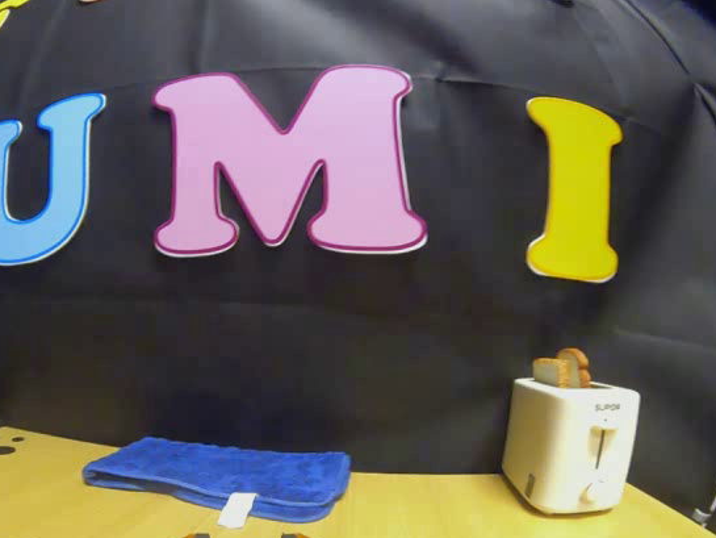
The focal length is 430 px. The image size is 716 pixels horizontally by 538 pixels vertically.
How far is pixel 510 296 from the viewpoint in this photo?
56.5cm

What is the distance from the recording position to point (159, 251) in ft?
1.83

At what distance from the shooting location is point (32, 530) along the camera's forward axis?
0.789 ft

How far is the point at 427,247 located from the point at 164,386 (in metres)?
0.44

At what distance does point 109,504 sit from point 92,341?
0.30 meters

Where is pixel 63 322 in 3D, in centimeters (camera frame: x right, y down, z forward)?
(-46.2, 7.9, 54.5)

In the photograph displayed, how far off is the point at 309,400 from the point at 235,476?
163 millimetres

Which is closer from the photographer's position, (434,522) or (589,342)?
(434,522)

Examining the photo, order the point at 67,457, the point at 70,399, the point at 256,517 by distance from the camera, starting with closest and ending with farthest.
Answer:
the point at 256,517, the point at 67,457, the point at 70,399

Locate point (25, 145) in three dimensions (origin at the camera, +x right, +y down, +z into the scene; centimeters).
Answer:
(-55.2, -29.7, 55.3)

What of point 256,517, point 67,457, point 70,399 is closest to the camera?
point 256,517

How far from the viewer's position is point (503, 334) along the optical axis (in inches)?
22.45

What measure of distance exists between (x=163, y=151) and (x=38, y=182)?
23.8 cm

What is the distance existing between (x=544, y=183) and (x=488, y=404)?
0.37 m

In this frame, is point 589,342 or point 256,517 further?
point 589,342

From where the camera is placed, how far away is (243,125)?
0.57 metres

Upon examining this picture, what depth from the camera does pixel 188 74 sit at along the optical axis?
58.0cm

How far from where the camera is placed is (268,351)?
56.4 centimetres

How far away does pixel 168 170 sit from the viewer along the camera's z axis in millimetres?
565

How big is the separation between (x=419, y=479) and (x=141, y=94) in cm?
80.3

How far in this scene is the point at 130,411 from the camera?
550 millimetres

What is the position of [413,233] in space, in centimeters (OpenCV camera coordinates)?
(7.5, -5.5, 56.2)

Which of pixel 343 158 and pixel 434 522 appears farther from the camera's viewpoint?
pixel 343 158
